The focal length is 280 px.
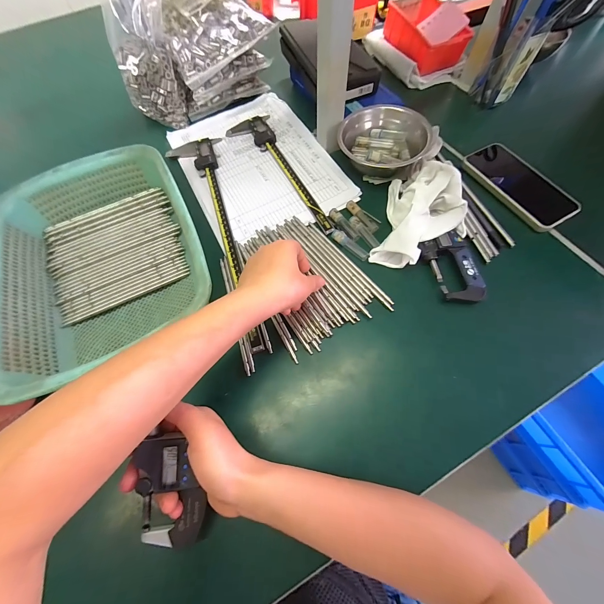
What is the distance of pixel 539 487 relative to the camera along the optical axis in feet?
2.483

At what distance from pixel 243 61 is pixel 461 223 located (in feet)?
1.448

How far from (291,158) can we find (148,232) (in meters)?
0.244

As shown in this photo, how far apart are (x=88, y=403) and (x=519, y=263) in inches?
19.38

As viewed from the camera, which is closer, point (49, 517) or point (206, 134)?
point (49, 517)

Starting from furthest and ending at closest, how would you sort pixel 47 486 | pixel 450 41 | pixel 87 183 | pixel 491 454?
1. pixel 491 454
2. pixel 450 41
3. pixel 87 183
4. pixel 47 486

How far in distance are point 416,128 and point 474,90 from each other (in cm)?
19.1

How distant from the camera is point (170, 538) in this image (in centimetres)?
23.0

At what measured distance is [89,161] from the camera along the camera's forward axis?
36.7cm

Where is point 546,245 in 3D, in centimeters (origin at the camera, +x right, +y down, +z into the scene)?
(32.2, -7.4, 36.3)

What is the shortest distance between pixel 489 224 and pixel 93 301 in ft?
1.719

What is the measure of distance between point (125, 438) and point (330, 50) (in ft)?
1.416

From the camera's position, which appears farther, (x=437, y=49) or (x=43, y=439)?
(x=437, y=49)

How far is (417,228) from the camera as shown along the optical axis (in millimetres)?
326

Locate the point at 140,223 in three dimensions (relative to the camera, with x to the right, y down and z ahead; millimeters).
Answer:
(-227, -110, 387)

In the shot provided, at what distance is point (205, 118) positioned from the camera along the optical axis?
1.621ft

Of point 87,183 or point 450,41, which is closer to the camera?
point 87,183

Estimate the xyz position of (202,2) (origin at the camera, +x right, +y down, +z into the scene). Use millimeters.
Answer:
(-153, -463, 425)

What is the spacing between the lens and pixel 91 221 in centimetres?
38.3

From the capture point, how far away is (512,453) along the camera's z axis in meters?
0.790

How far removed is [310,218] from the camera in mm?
393

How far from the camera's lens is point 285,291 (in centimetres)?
24.5

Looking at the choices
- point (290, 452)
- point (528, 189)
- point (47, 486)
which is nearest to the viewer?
point (47, 486)
